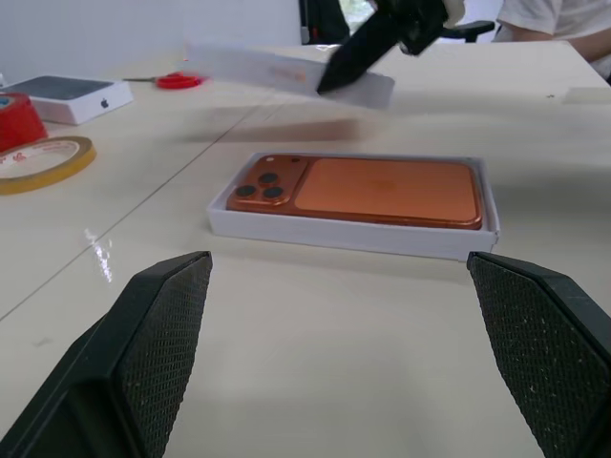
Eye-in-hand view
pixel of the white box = (353, 237)
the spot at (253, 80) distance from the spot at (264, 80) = 1.0 centimetres
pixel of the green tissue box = Not in the image
